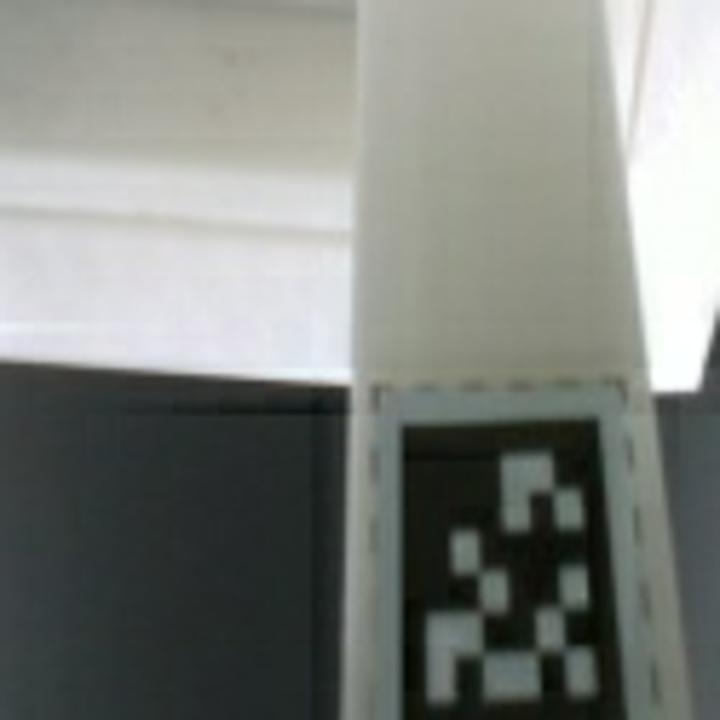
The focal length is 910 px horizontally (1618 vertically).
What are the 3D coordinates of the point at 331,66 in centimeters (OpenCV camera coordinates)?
(-0.5, -2.9, 16.2)

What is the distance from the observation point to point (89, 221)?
0.16 meters

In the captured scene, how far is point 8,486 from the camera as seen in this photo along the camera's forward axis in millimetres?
241

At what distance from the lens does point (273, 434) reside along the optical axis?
0.23 m

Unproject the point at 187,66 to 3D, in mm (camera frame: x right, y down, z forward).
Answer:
(-29, -28, 162)

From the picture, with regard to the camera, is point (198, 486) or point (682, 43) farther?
point (198, 486)

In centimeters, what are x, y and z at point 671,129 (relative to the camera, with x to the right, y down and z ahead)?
(5.0, -2.1, 14.3)

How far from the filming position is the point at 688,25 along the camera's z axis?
0.14 m

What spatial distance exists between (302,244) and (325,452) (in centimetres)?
7.3

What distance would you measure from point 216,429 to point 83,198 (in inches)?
2.85

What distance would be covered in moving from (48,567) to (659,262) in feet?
0.57

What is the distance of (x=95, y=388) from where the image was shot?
0.22m

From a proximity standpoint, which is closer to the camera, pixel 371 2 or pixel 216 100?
pixel 371 2

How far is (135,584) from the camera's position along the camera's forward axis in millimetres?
256

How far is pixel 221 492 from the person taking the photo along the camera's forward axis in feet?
0.78

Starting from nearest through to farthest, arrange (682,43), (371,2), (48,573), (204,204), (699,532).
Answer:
1. (371,2)
2. (682,43)
3. (204,204)
4. (699,532)
5. (48,573)

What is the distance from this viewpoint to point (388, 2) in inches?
3.82

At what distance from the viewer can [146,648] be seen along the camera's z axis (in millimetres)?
269

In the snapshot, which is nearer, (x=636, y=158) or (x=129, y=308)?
(x=636, y=158)

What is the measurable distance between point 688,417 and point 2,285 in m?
0.15

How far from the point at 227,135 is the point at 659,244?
7.4cm

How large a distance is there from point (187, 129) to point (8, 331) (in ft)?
0.14

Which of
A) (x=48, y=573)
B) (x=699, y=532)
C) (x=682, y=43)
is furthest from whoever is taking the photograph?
(x=48, y=573)
